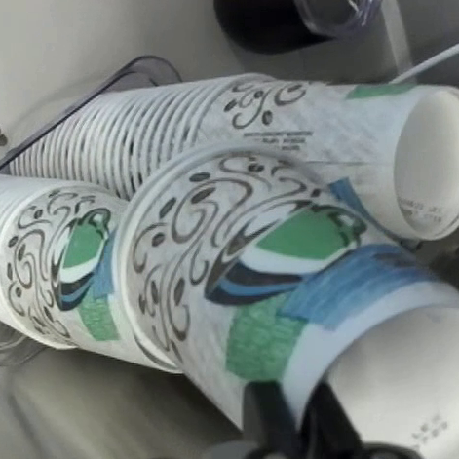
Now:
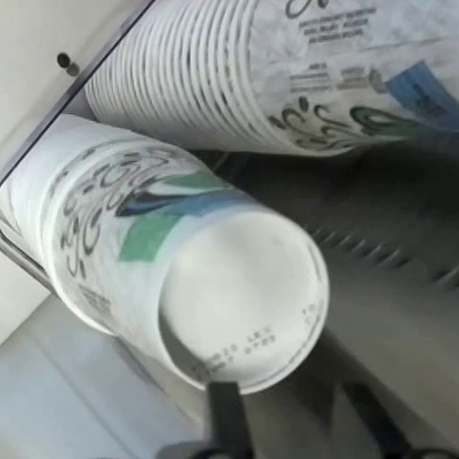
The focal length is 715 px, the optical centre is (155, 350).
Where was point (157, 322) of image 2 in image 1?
moved
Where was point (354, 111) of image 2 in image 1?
hidden
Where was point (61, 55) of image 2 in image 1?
out of view
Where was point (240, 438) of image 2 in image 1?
on the gripper
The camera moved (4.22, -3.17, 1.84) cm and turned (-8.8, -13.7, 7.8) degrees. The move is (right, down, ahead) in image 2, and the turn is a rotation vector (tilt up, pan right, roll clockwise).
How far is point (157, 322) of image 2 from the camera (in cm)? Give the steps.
In image 1: it moved, so can't triangulate
Estimated depth ≈ 22.6 cm
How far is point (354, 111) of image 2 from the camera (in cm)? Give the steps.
In image 1: hidden, so can't triangulate
Estimated depth ≈ 26.5 cm
